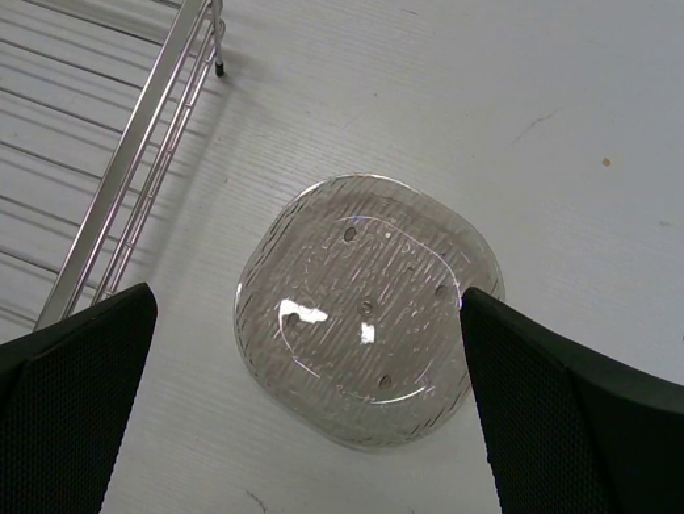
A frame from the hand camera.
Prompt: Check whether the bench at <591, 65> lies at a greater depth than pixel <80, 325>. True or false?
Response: True.

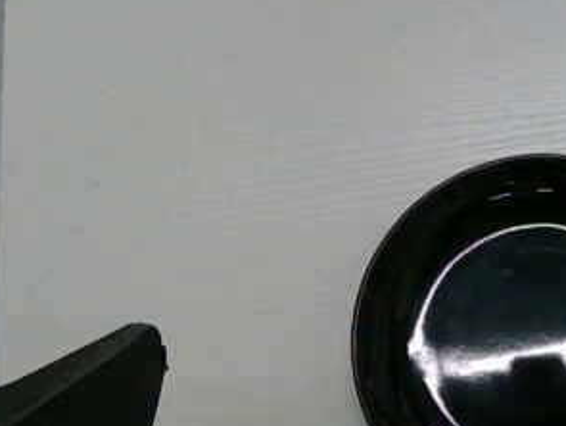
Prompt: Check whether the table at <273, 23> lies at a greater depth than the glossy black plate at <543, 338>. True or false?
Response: True.

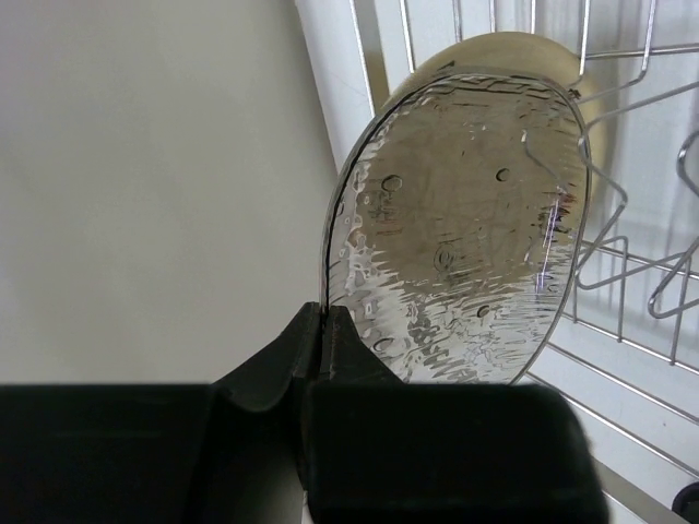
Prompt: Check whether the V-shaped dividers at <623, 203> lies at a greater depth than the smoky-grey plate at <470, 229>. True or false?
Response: True.

